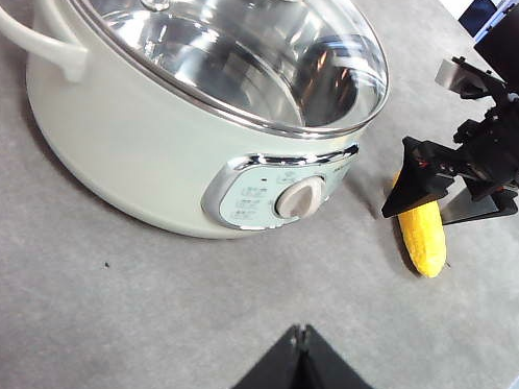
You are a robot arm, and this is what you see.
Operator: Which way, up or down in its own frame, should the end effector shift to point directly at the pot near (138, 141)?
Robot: up
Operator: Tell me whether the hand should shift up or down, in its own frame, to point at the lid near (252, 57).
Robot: up
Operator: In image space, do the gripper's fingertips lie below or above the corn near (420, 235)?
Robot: below
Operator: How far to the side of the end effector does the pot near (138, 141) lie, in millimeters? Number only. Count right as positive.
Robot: -97
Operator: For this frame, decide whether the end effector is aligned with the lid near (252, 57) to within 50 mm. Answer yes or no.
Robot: no
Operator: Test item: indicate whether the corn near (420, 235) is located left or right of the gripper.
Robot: right
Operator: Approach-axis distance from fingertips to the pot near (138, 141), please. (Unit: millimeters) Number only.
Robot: 171
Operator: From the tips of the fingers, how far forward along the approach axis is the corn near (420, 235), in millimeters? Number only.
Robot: 329
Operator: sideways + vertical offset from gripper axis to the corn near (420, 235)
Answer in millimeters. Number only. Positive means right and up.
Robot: 119, -83
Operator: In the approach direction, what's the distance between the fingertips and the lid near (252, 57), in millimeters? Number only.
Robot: 362
